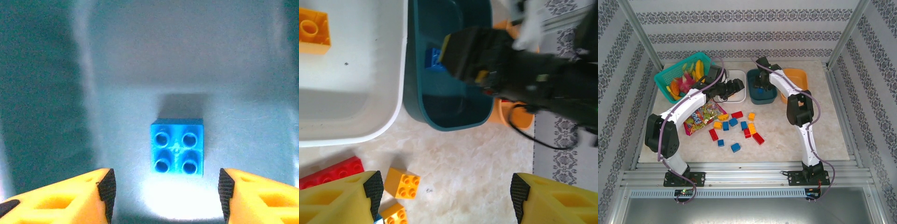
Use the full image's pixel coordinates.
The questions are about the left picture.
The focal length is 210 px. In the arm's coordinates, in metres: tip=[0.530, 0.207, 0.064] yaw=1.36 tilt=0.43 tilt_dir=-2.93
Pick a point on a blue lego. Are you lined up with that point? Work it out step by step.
Blue lego: pixel (177, 147)
Where the gripper would land: (175, 159)
Offset right in the picture ~ 0.001 m
Offset up in the picture ~ 0.007 m
Picture right, in the arm's axes = (cos(yaw), sin(yaw)) = (cos(1.36), sin(1.36)) = (0.209, 0.978)
Picture up, in the arm's axes = (-sin(yaw), cos(yaw)) = (-0.978, 0.209)
Move = offset right * picture right + offset up * picture up = 0.001 * (0.209, 0.978) + 0.007 * (-0.978, 0.209) = (-0.007, 0.002) m
New position = tip + move = (0.530, 0.207) + (-0.007, 0.002) = (0.523, 0.209) m
Length of the move = sqrt((-0.007)**2 + 0.002**2) = 0.007 m
Lined up (within 0.02 m)? 0.007 < 0.02, so yes
